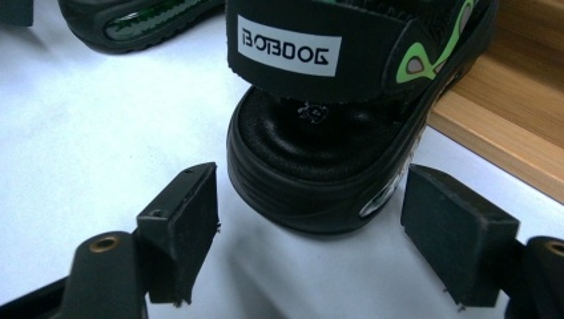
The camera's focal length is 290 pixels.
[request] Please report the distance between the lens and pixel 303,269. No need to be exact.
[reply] ~4 in
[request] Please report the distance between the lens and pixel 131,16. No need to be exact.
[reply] ~6 in
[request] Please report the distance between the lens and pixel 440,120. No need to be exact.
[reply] ~6 in
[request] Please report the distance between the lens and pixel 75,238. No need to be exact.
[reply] ~4 in
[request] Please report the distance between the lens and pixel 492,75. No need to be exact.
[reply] ~6 in
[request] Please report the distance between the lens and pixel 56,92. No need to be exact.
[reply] ~6 in
